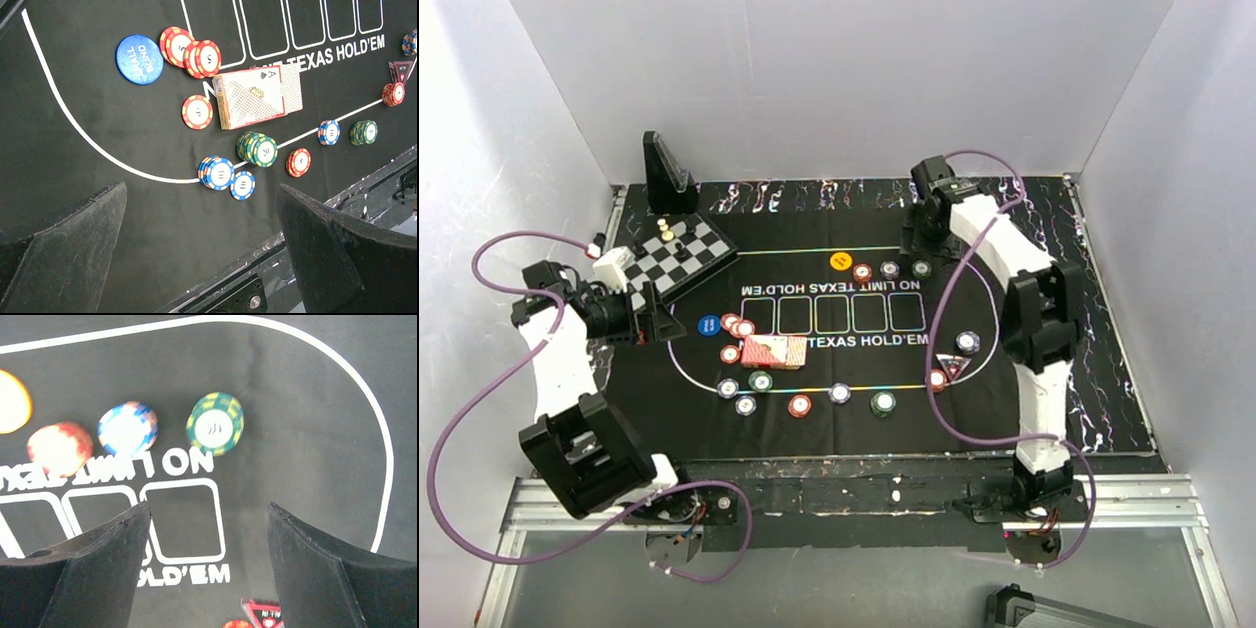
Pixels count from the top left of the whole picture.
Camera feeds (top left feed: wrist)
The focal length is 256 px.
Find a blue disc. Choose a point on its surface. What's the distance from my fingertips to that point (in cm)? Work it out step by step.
Where the fingertips would meet: pixel (200, 189), depth ≈ 14.9 cm
Blue disc: pixel (138, 59), depth ≈ 26.0 cm
Forward = object depth - fingertip depth = 26.0 - 14.9 = 11.1 cm
Right of the fingertips ≈ -6.4 cm
Down from the fingertips ≈ -12.0 cm
Straight-line distance = √(forward² + right² + down²) = √(11.1² + (-6.4)² + (-12.0)²) = 17.6 cm
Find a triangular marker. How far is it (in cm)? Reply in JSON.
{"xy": [399, 68], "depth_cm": 48.2}
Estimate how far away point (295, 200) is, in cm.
12.2
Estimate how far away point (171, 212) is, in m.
0.305
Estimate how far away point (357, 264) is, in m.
0.071
